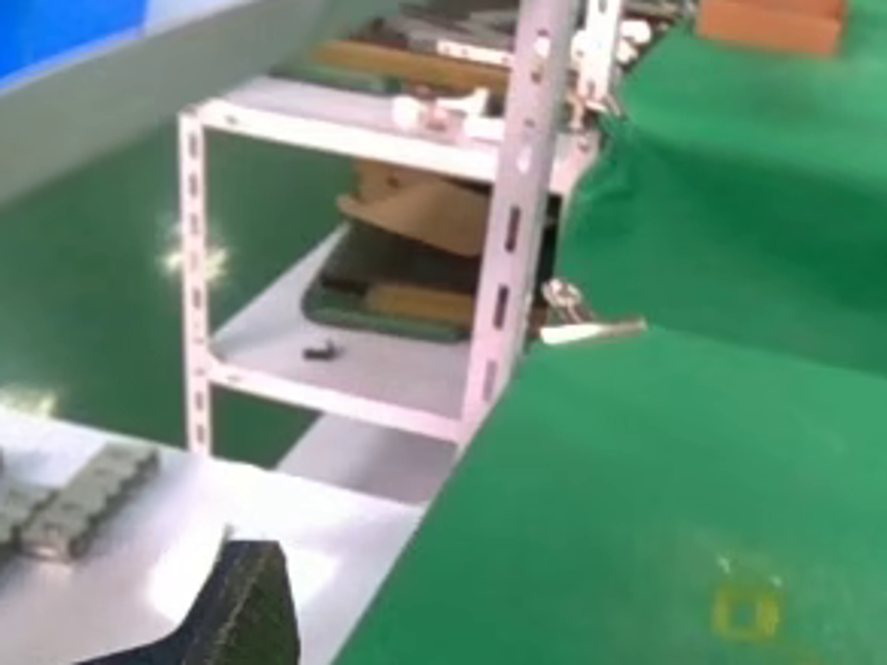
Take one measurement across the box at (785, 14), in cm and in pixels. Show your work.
True size ≈ 17.5 cm
Edges: (700, 0), (844, 24)
Size in pixels = sqrt((844 - 700)^2 + (24 - 0)^2) = 146 px
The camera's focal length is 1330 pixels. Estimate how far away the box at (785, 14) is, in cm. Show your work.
Distance = focal length * true size / size in pixels = 1330 * 17.5 / 146 = 159.4 cm
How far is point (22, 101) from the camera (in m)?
0.259
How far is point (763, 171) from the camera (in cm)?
126.9
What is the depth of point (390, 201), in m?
1.941
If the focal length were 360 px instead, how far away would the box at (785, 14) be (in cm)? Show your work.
Distance = focal length * true size / size in pixels = 360 * 17.5 / 146 = 43.2 cm
